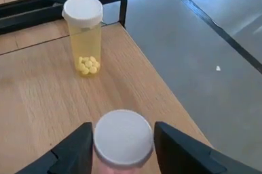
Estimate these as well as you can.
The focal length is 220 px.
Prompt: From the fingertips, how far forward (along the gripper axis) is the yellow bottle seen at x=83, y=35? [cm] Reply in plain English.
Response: Ignoring sideways offset, the yellow bottle seen at x=83, y=35 is ahead of the fingertips along the gripper's pointing direction by 6.8 centimetres.

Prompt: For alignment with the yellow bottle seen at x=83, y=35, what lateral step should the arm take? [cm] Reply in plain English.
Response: The lateral shift required before the jaws line up with the yellow bottle seen at x=83, y=35 is 2.7 centimetres to the left.

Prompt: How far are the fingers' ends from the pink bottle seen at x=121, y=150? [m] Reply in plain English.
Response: The separation between the fingertips and the pink bottle seen at x=121, y=150 measures 0.018 metres.

